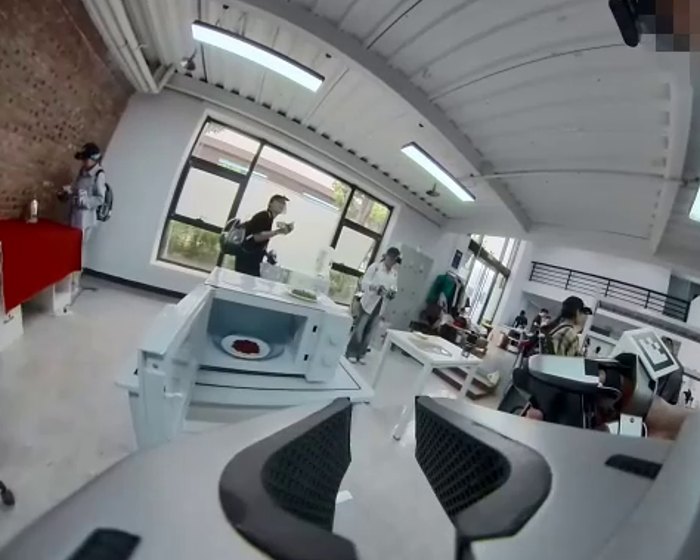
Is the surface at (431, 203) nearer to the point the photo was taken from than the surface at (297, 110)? nope
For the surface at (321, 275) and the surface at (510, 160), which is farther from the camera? the surface at (321, 275)
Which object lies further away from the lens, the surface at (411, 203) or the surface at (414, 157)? the surface at (411, 203)
